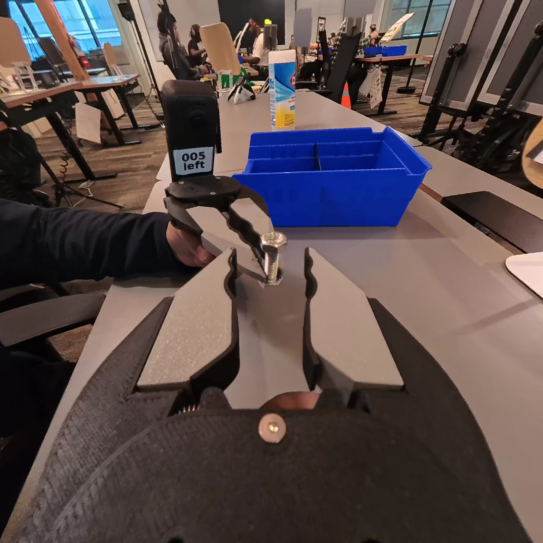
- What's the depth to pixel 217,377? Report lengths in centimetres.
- 6.9 centimetres.
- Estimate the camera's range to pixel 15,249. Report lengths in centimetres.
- 30.4 centimetres.
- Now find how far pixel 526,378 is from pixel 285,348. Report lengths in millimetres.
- 226 millimetres.
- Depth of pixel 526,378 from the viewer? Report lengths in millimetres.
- 213 millimetres.
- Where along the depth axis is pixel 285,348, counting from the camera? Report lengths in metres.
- 0.248 metres.
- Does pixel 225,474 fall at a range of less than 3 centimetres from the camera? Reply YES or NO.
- NO.
